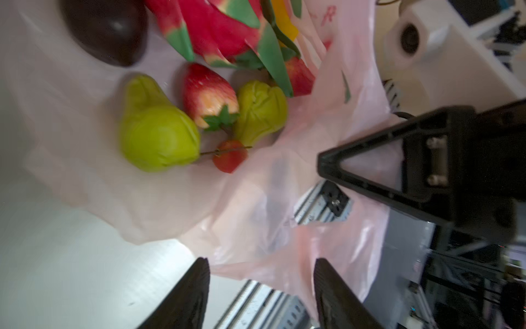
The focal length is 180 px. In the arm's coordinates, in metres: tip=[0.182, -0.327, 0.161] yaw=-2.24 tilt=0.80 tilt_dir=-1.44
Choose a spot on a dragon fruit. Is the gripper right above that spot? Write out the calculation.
Dragon fruit: pixel (222, 30)
Going straight down, the gripper lands at: (190, 218)
Error right in the picture: about 0.002 m
Error up in the picture: about 0.160 m
Picture right, in the arm's axes = (cos(yaw), sin(yaw)) = (cos(-2.24), sin(-2.24)) = (-0.620, -0.784)
Picture up, in the arm's axes = (-sin(yaw), cos(yaw)) = (0.784, -0.620)
Move = error right * picture right + error up * picture up = 0.002 * (-0.620, -0.784) + 0.160 * (0.784, -0.620) = (0.124, -0.101) m
Goal = tip + move = (0.182, -0.327) + (0.124, -0.101) = (0.306, -0.428) m
Distance to move = sqrt(0.124^2 + (-0.101)^2) = 0.160 m
Lined up (within 0.02 m)? 0.160 >= 0.02, so no
